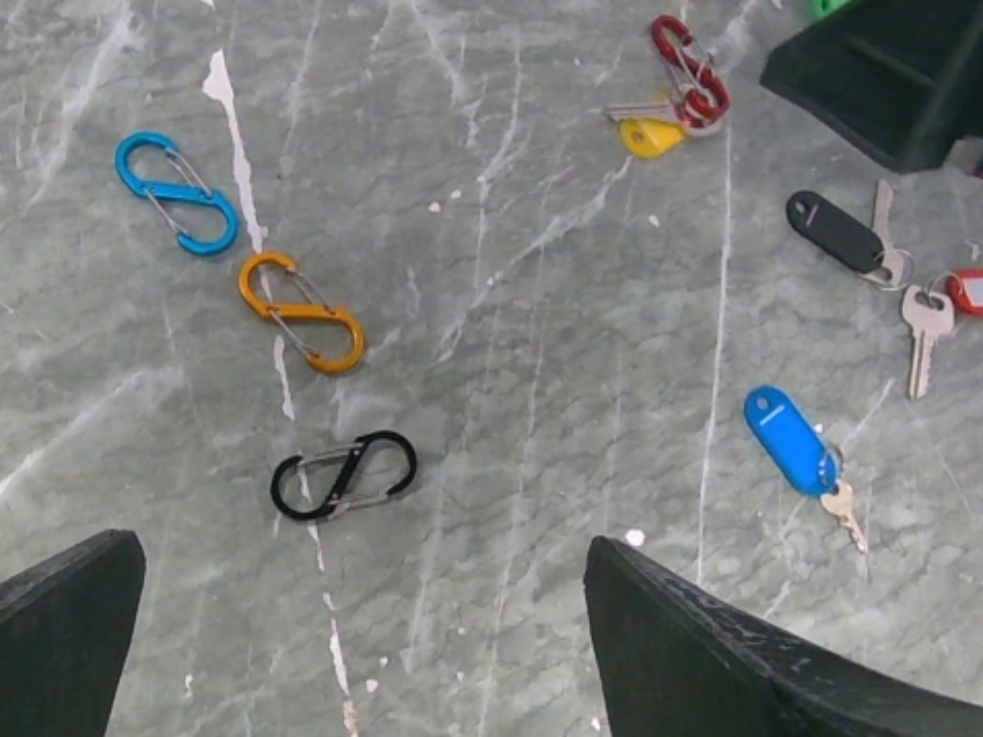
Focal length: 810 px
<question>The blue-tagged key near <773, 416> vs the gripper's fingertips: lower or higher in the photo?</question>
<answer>higher</answer>
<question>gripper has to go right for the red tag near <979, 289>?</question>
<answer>yes</answer>
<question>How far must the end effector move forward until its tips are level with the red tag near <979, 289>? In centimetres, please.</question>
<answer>approx. 21.0 cm</answer>
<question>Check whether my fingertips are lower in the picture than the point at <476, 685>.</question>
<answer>no</answer>
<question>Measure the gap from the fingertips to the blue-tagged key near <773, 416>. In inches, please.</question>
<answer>approx. 9.1 in</answer>
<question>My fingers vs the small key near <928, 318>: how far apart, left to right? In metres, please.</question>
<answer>right 0.230 m</answer>
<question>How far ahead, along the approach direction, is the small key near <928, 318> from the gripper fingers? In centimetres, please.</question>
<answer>approx. 19.4 cm</answer>
